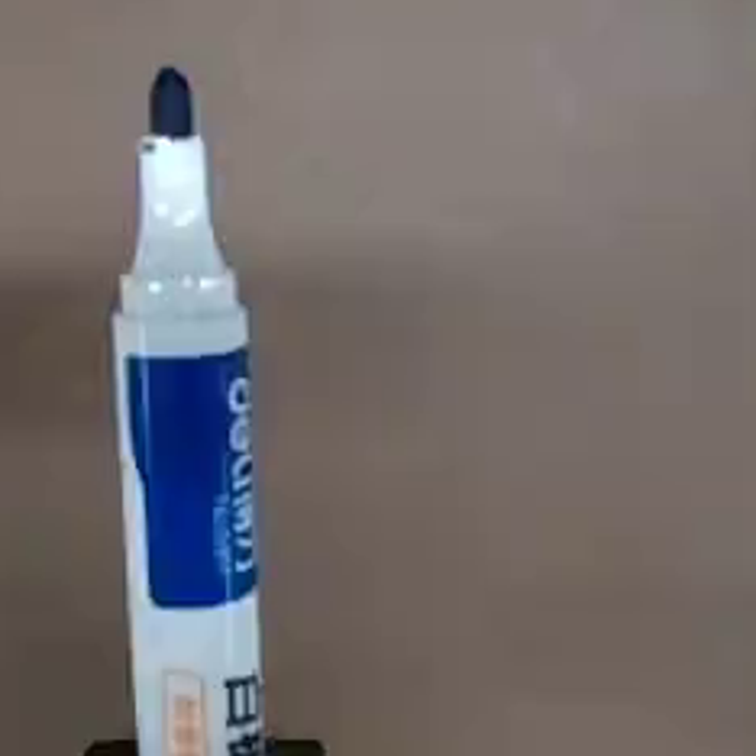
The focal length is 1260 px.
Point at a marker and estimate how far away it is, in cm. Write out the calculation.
Location: (182, 327)
Endpoints: (131, 601), (257, 594)
Span in pixels = sqrt((257 - 131)^2 + (601 - 594)^2) = 126 px
Physical span ≈ 1.3 cm
Distance = focal length * physical span / span in pixels = 1260 * 1.3 / 126 = 13.0 cm
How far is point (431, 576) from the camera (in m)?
0.235
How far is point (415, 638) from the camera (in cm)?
23.6
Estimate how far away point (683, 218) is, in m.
0.226
